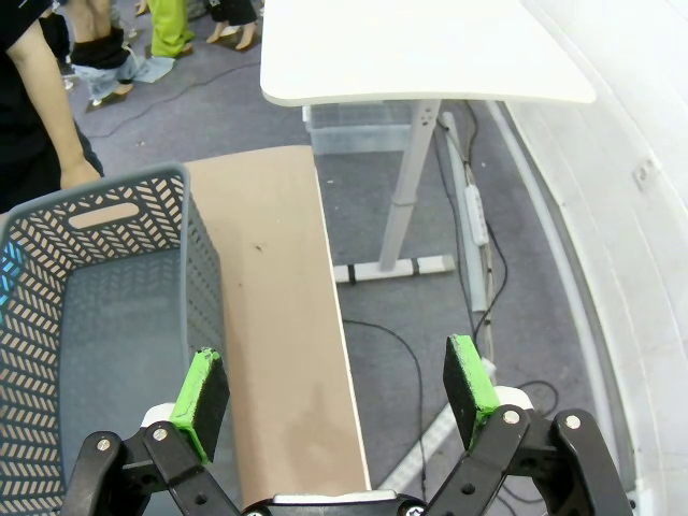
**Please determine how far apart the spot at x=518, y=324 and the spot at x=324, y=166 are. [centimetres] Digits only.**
86.6

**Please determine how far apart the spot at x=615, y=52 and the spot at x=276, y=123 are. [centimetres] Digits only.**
124.1

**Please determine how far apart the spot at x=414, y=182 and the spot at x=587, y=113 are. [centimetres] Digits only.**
67.4

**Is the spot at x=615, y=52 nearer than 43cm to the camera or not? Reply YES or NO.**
NO.

